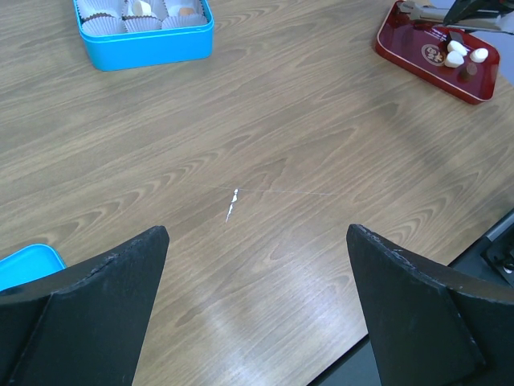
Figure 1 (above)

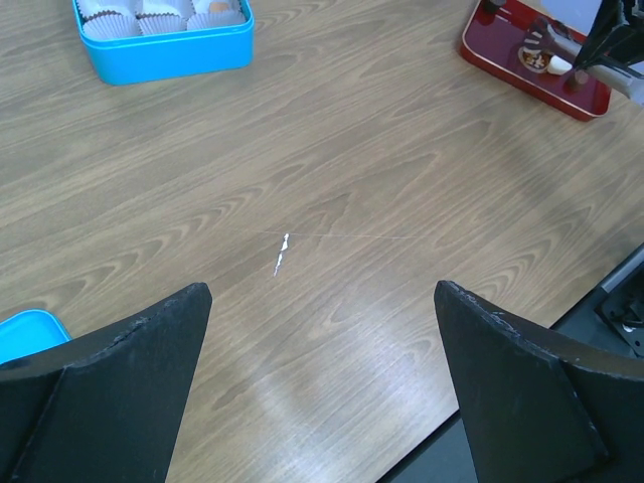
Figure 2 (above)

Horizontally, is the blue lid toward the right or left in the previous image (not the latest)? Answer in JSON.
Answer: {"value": "left"}
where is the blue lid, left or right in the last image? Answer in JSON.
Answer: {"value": "left"}
